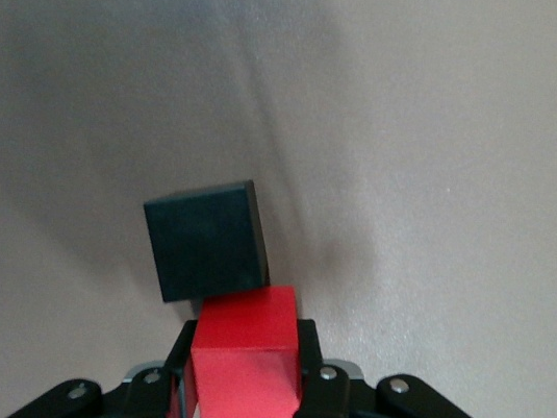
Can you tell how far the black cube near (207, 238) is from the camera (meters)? 0.121 meters.
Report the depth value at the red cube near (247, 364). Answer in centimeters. 12.9 centimeters.
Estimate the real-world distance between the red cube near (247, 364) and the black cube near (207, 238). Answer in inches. 1.7 inches.
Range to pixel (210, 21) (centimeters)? 15.5 centimeters.
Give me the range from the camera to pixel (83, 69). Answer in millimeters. 156 millimeters.
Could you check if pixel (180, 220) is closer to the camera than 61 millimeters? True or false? False.
